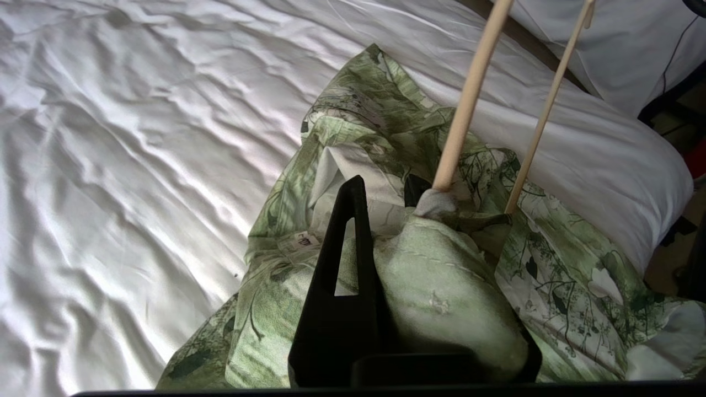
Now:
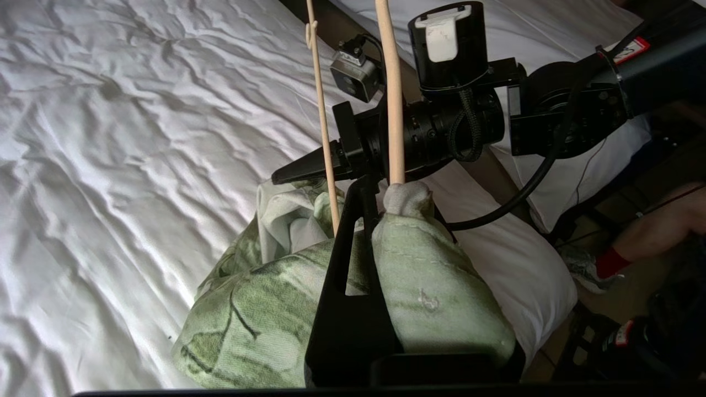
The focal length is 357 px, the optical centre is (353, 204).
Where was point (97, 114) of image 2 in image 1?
[109, 45]
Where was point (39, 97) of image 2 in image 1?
[43, 35]
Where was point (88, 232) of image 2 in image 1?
[126, 173]
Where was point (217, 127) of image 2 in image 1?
[243, 43]
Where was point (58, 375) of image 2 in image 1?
[127, 324]
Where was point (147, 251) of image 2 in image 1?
[193, 186]
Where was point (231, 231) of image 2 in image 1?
[281, 154]
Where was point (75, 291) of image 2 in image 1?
[126, 237]
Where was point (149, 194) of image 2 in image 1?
[183, 127]
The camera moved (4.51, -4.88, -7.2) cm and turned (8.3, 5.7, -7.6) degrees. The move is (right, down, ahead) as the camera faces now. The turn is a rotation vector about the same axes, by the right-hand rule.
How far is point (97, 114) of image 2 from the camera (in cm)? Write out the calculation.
Match in image 1: (109, 45)
Lens distortion: small
Corrected for the turn = (109, 45) rotated by (-8.3, -5.7, 7.6) degrees = (91, 62)
Parallax in y = 62 - 114 = -52 px
Pixels from centre = 62 - 204 = -142 px
Depth = (focal length * move down - pixels from centre * move ahead) / parallax = (357 * (-4.88) - (-142) * (-7.2)) / (-52) = (-1742.16 - 1022.4) / (-52) = -2764.56 / (-52) = 53.2 cm
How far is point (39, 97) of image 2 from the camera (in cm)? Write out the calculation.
Match in image 1: (43, 35)
Lens distortion: small
Corrected for the turn = (43, 35) rotated by (-8.3, -5.7, 7.6) degrees = (22, 41)
Parallax in y = 41 - 97 = -56 px
Pixels from centre = 41 - 204 = -163 px
Depth = (focal length * move down - pixels from centre * move ahead) / parallax = (357 * (-4.88) - (-163) * (-7.2)) / (-56) = (-1742.16 - 1173.6) / (-56) = -2915.76 / (-56) = 52.1 cm
